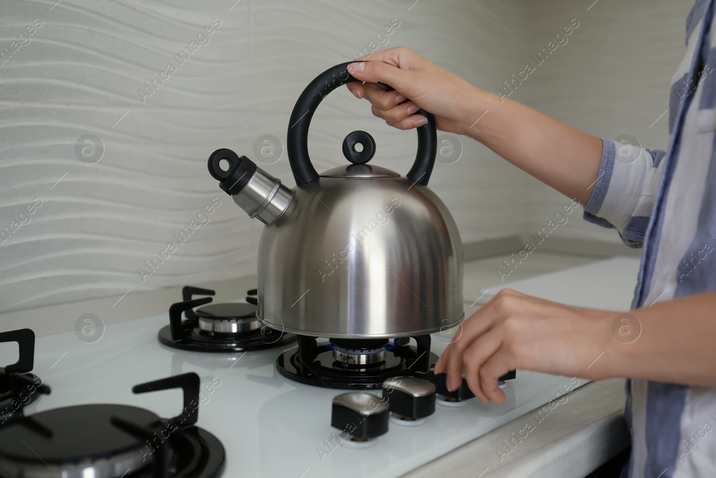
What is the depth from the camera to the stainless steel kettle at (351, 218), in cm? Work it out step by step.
Opposite edges: (343, 62), (343, 337)
Actual size across the line of sight ≈ 29.3 cm
Size in the image = 337 − 62 = 275 px
Focal length ≈ 570 px
Distance from the camera = focal length × actual size / size in the image = 570 × 29.3 / 275 = 60.7 cm
